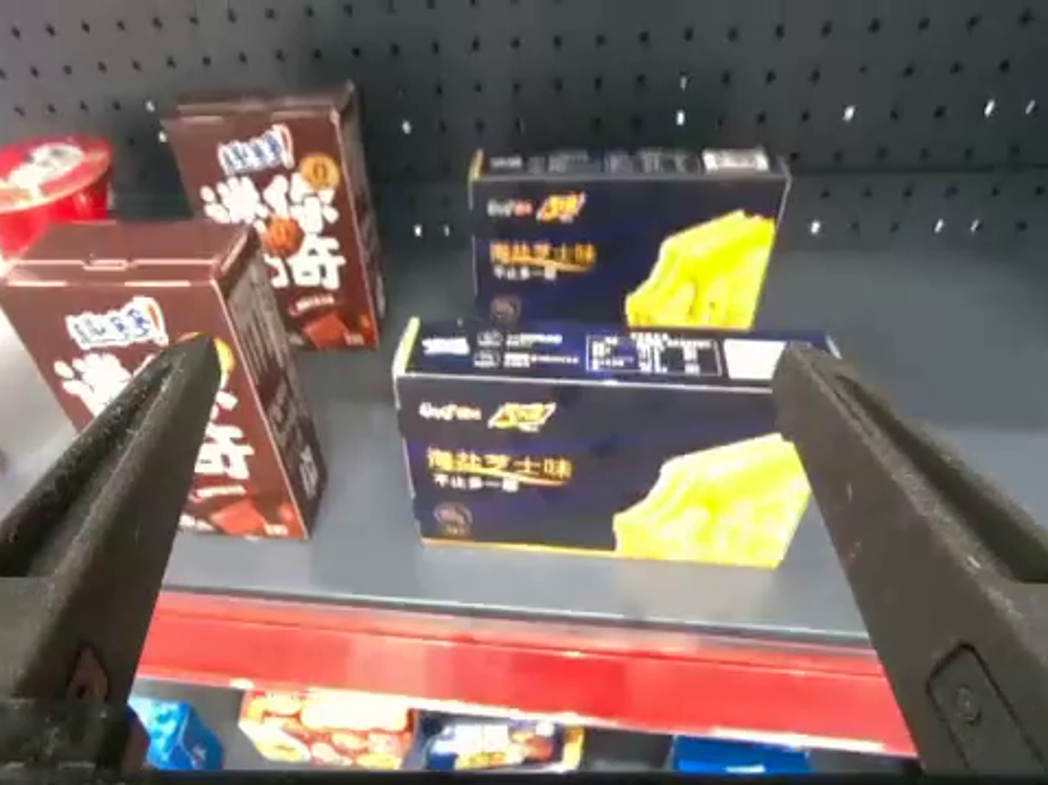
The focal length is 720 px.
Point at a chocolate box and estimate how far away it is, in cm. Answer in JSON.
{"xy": [598, 447], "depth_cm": 26.6}
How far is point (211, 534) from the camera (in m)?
0.347
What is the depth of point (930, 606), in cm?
8.3
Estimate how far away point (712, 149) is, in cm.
44.4
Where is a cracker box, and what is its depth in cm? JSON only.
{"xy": [268, 149], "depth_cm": 34.8}
